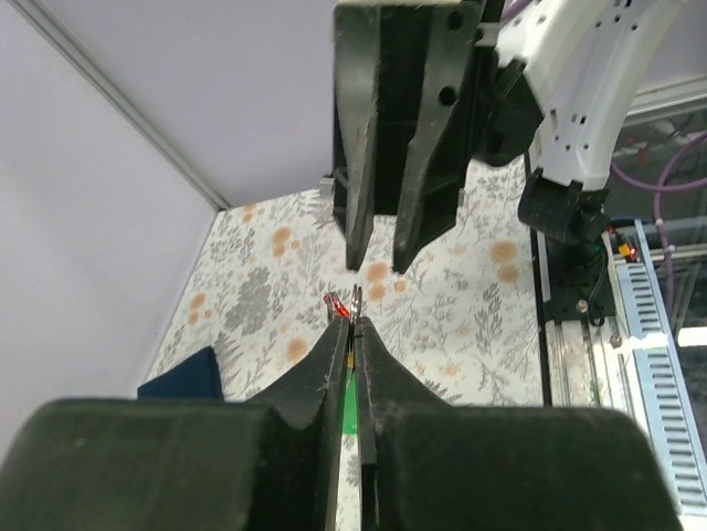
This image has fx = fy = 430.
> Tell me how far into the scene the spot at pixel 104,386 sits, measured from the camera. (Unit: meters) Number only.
0.772
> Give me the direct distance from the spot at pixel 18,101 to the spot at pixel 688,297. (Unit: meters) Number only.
1.012
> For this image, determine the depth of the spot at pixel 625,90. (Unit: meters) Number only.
0.410
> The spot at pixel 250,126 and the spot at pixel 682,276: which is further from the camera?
spot at pixel 250,126
